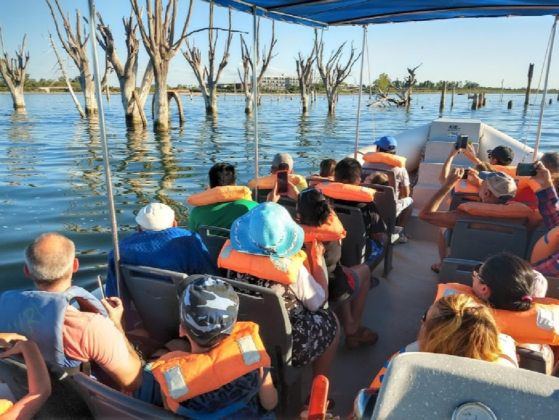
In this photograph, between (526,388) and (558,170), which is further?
(558,170)

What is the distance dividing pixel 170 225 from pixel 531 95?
87.0 metres

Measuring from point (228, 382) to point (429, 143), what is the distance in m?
5.37

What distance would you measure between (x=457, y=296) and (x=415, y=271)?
257cm

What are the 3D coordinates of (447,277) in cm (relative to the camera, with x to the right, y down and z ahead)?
(83, 33, 205)

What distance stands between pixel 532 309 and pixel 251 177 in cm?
850

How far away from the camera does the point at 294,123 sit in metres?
22.7

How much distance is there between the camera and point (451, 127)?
21.1ft

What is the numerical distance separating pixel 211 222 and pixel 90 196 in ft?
19.1

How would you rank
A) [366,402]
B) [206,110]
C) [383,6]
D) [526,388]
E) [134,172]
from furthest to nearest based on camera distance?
[206,110]
[134,172]
[383,6]
[366,402]
[526,388]

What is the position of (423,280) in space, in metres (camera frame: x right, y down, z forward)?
(1.25, 0.61, 3.61)

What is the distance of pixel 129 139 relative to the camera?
15367mm

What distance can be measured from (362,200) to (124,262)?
5.90 feet

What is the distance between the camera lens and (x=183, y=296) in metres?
1.40

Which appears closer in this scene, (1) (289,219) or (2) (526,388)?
(2) (526,388)

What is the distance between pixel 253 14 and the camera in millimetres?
3428

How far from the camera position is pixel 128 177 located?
9.55 m

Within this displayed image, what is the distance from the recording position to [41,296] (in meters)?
1.51

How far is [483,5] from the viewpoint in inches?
139

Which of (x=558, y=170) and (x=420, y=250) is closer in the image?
(x=558, y=170)

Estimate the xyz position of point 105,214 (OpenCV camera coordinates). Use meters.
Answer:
(-2.84, 0.08, 6.76)

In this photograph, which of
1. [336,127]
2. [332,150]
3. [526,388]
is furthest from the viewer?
[336,127]

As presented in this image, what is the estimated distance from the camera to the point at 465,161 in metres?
5.98
